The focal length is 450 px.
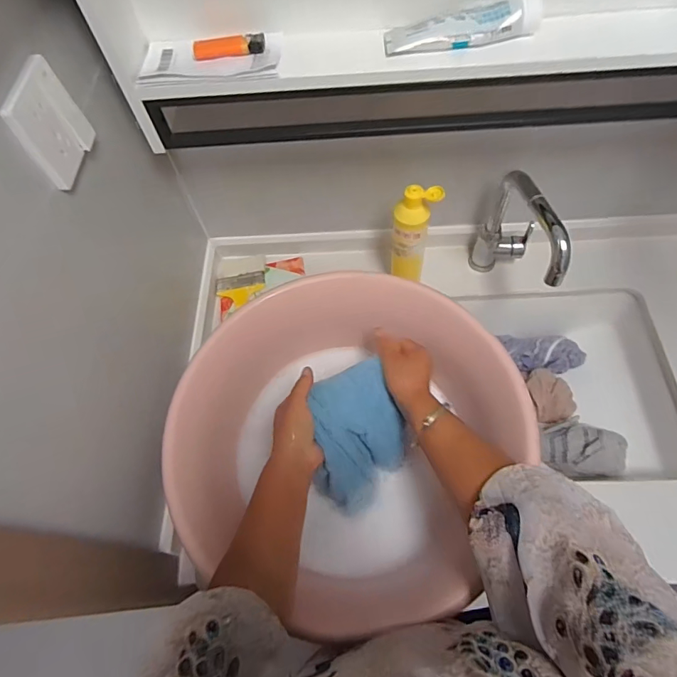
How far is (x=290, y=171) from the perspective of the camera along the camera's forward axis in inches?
33.46

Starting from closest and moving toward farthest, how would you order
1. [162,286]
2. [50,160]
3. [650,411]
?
1. [50,160]
2. [162,286]
3. [650,411]

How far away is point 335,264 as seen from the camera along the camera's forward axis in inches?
34.00

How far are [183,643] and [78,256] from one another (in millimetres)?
377

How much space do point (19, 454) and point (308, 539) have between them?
344mm

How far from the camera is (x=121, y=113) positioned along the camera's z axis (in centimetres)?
54.3

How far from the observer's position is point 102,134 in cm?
51.0

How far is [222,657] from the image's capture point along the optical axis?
0.35 metres

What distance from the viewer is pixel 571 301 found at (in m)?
0.89

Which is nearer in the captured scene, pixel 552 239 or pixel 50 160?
pixel 50 160

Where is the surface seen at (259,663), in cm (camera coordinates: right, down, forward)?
(-6.2, 25.7, 35.9)

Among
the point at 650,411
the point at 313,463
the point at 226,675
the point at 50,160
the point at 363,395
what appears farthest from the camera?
the point at 650,411

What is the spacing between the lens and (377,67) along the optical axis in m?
0.52

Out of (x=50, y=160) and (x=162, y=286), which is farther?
(x=162, y=286)

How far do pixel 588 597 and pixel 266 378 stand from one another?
0.45 m

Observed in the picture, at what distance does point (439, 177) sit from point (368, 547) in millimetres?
613

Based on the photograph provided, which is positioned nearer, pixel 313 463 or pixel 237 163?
pixel 313 463

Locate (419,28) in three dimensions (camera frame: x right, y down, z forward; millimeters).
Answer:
(90, -343, 501)

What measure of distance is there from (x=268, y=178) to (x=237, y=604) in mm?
710

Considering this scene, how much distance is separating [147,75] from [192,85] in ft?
0.17

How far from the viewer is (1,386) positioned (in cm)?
37.6

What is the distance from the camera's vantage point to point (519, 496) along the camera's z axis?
38.1 centimetres

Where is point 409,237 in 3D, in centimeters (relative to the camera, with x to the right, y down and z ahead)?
(10.9, -15.3, 68.8)
